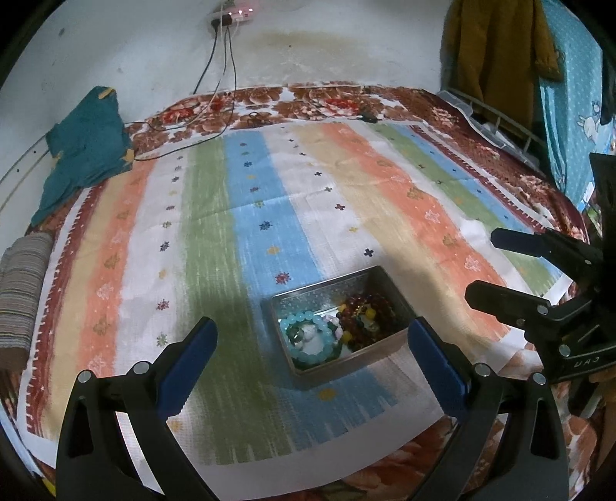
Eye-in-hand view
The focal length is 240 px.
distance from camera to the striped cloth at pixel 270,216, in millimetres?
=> About 427 millimetres.
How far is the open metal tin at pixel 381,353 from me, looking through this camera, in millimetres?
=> About 238 millimetres.
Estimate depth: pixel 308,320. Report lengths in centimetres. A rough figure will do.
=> About 29 centimetres.
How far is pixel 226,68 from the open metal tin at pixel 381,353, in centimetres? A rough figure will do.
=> About 111 centimetres.
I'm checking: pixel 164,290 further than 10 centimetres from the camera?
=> Yes.
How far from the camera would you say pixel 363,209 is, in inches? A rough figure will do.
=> About 18 inches.
